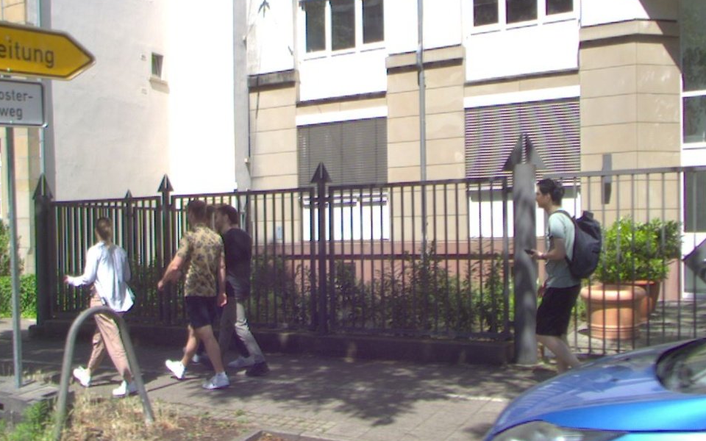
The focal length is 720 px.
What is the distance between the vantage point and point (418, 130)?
14538 mm

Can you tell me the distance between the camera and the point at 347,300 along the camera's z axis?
9022 millimetres

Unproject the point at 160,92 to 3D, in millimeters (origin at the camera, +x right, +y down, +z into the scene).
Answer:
(-6580, -4174, 24479)

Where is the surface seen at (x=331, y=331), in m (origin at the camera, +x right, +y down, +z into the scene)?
(-0.30, 1.47, 9.79)

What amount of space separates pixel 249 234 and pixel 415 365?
2.27 metres

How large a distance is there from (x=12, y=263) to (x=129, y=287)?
14.7m

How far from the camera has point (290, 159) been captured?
15.9 meters

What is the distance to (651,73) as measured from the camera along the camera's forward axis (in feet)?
42.3

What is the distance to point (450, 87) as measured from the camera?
14321 millimetres

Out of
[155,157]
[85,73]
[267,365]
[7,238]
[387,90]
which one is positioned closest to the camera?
[85,73]

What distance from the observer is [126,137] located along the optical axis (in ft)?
75.5

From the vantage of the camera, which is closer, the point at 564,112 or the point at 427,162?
the point at 564,112

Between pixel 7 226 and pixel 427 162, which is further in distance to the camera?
pixel 7 226

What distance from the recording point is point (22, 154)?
19665 mm

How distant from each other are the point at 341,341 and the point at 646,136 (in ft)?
23.9

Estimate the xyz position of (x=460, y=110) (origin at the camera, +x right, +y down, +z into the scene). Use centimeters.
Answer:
(206, -205, 1422)

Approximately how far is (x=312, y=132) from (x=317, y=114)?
1.32 feet

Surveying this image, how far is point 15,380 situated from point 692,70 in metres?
12.4

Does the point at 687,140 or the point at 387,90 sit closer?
the point at 687,140

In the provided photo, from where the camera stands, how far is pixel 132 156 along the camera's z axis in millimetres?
23175

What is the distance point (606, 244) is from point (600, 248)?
7 cm

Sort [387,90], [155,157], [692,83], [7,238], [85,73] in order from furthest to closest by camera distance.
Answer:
[155,157] → [7,238] → [387,90] → [692,83] → [85,73]

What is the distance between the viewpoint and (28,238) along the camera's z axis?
1955cm
